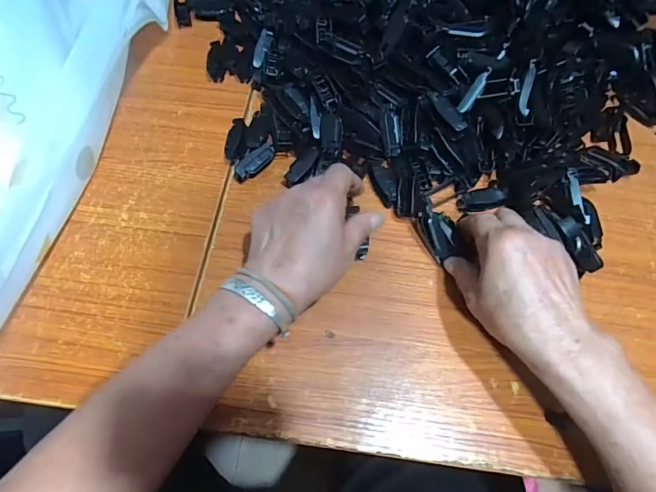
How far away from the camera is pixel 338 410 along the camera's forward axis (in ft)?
1.067

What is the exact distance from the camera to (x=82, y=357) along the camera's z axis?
13.27 inches

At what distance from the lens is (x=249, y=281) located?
28.5 centimetres

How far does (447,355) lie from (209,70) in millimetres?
389

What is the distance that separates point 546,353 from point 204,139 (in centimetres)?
36.3

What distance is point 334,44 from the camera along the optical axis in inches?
15.61

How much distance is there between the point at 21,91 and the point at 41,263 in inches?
6.34

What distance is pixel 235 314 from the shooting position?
0.271 m

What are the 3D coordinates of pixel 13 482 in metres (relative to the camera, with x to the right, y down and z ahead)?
(-0.176, 0.132, 0.228)

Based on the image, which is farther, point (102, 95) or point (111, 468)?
point (102, 95)

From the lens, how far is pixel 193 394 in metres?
0.260

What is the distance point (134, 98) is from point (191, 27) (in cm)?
12.2

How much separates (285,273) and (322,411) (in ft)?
0.398

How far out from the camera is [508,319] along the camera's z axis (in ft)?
0.921

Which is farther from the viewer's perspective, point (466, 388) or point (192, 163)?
point (192, 163)

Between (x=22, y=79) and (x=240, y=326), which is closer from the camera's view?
(x=240, y=326)

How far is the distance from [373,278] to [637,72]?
1.235 ft

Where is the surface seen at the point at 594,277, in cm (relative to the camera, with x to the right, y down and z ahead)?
(24.5, 2.9, 37.5)

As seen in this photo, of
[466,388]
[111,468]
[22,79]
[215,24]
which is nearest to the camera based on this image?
[111,468]

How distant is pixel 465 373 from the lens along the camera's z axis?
1.113 feet

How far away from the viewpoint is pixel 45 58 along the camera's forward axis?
1.285 feet

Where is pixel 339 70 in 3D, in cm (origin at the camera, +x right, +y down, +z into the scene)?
(1.2, -17.5, 40.7)

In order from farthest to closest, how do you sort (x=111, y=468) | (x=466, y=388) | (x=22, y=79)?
(x=22, y=79), (x=466, y=388), (x=111, y=468)
